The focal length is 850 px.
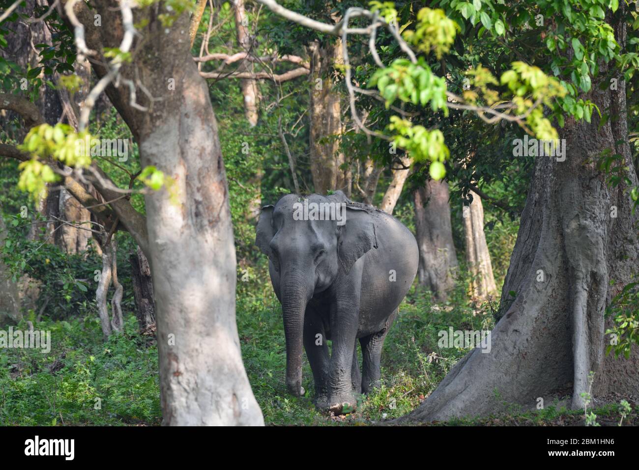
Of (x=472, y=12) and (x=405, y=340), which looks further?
(x=405, y=340)

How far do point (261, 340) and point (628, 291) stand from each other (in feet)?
23.3

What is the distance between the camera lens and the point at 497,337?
987cm

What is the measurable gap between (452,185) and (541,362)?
17.2 meters

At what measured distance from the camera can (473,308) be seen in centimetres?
1703

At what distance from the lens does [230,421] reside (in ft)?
22.7

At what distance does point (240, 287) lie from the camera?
811 inches

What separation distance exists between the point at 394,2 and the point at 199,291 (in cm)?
584

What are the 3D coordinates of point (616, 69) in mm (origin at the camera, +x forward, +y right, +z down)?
(9539, 3314, -1851)

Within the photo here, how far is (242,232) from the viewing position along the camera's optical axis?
21.9 m

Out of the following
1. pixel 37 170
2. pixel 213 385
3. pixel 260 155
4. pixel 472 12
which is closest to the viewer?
pixel 37 170

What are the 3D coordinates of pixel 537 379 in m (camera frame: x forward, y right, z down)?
(9.77, 2.50, 1.65)

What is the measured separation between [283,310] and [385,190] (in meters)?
17.1

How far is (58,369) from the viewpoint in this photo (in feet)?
41.0

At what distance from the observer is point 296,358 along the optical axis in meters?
10.6

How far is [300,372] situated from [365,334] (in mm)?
1881

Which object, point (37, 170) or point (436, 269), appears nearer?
point (37, 170)

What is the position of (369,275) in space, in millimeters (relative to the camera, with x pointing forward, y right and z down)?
(12156, 717, 574)

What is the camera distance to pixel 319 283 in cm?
1105

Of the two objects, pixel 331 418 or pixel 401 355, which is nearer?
pixel 331 418

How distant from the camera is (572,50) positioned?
375 inches

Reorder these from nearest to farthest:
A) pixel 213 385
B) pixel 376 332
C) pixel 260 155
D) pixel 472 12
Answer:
pixel 213 385, pixel 472 12, pixel 376 332, pixel 260 155

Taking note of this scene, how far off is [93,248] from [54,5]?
1242 cm
